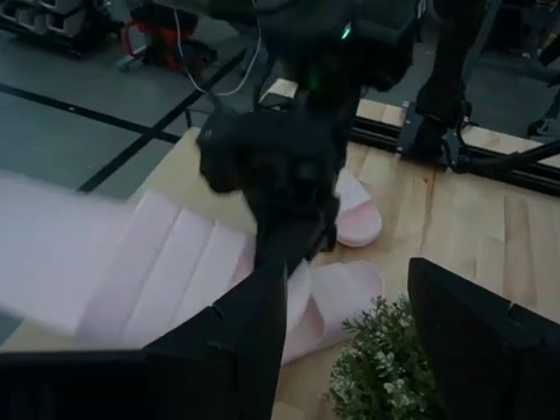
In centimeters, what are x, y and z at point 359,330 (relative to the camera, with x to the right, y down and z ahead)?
(7.6, 11.4, 34.9)

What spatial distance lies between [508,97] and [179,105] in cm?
228.7

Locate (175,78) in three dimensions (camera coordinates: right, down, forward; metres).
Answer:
(-0.723, -0.917, 2.720)

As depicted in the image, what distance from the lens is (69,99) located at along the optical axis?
8.122ft

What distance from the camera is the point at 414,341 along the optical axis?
0.30 m

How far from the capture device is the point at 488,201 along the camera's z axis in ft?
2.25

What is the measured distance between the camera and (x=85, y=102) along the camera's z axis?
247.2 centimetres

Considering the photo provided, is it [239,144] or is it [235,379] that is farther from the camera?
[239,144]

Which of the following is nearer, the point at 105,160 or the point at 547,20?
the point at 105,160

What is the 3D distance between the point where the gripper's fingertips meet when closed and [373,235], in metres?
0.51

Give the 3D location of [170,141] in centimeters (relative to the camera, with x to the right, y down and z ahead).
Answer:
(-61.1, -38.6, 220.5)

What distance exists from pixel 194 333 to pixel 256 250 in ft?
0.67

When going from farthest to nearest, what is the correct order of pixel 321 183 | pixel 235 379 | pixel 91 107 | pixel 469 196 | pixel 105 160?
pixel 91 107 > pixel 105 160 > pixel 469 196 > pixel 321 183 > pixel 235 379

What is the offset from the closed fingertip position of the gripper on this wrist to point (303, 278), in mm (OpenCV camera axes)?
(-2, 31, 173)

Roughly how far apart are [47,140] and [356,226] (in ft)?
7.01

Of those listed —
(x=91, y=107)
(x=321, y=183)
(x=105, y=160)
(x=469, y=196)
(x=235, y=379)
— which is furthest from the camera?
(x=91, y=107)

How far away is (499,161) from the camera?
0.71 metres

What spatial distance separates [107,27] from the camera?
307.0cm

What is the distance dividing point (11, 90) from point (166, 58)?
3.176ft

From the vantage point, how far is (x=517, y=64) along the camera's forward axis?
2.40m

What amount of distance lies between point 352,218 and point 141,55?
2703mm

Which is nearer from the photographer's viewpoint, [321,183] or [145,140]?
[321,183]

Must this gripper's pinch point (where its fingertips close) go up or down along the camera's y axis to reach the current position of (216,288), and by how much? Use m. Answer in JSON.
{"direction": "down", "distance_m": 0.034}

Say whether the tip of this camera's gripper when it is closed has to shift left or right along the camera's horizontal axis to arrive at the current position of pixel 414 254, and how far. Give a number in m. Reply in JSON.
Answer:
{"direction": "right", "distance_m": 0.198}

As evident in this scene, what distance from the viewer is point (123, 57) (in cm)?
290.7

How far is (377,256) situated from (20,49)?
334.5 cm

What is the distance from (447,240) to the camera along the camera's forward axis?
2.017 feet
